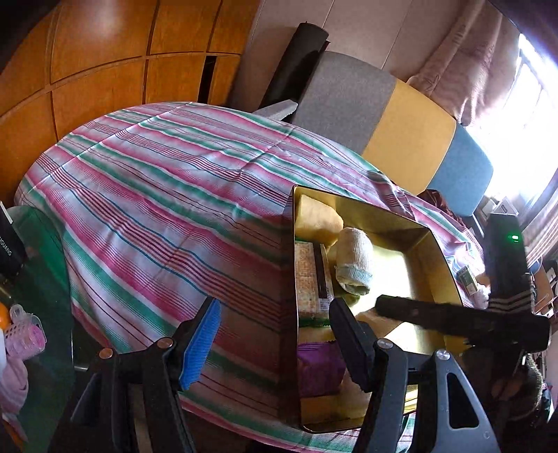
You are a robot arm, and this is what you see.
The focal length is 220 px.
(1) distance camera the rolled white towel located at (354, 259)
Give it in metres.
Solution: 0.224 m.
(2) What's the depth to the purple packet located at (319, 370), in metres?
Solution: 0.143 m.
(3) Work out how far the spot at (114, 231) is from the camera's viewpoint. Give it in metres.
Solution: 0.208 m.
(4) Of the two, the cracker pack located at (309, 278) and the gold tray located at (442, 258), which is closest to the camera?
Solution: The cracker pack.
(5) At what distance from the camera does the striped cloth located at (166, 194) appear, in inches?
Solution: 10.7 in.
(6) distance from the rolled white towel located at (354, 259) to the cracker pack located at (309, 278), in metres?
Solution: 0.054 m.
